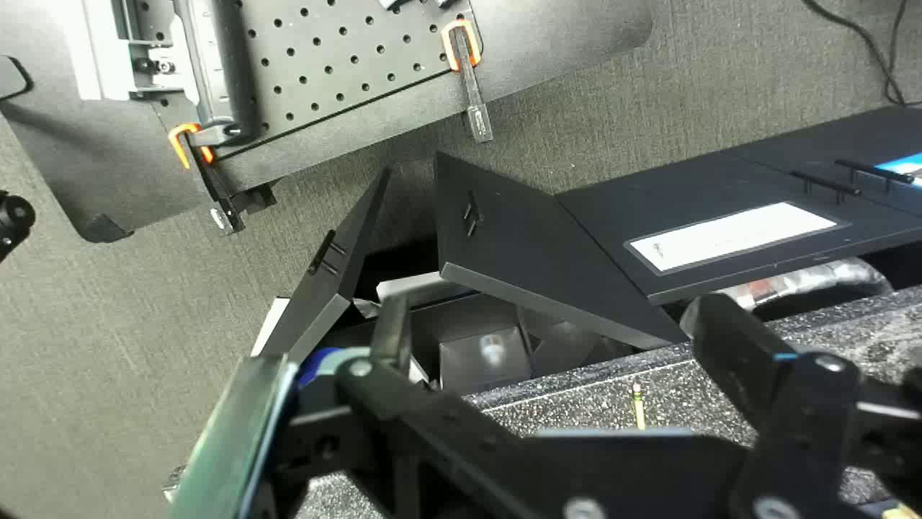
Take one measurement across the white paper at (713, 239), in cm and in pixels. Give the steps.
Actual span ≈ 26.9 cm
Edges: (643, 258), (812, 213)
Span in pixels = √((812 - 643)² + (258 - 213)²) = 175 px
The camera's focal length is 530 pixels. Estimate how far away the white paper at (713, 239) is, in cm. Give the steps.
Depth = focal length · actual span / span in pixels = 530 · 26.9 / 175 = 81.5 cm
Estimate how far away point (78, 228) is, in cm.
54.2
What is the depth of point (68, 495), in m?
1.691
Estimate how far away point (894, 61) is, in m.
1.269
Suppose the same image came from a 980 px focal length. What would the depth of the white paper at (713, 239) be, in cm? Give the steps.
Depth = focal length · actual span / span in pixels = 980 · 26.9 / 175 = 150.6 cm
